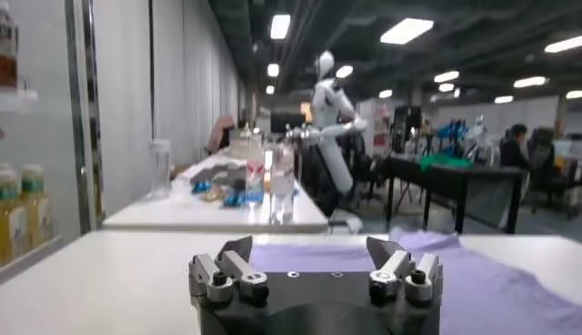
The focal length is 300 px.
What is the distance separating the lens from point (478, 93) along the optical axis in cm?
474.0

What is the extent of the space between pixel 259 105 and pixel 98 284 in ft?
14.902

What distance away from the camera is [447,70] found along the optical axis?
15.748ft

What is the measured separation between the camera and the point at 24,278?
412 mm

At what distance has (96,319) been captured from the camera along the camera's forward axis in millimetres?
341

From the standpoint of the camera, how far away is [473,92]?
4762 millimetres

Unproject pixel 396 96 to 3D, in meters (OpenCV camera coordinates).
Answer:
(1.697, -1.235, 4.955)

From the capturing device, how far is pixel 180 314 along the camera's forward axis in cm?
35.5

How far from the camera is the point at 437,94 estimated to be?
4.914m

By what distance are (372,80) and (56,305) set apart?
516.7cm

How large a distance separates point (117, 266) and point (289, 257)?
0.266 m

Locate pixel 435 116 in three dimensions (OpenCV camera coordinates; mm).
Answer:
(2368, -895, 4987)

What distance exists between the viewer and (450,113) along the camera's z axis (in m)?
4.929

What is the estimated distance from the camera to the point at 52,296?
37.7 centimetres

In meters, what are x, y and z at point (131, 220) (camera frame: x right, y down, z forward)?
(-0.340, 0.105, 0.619)
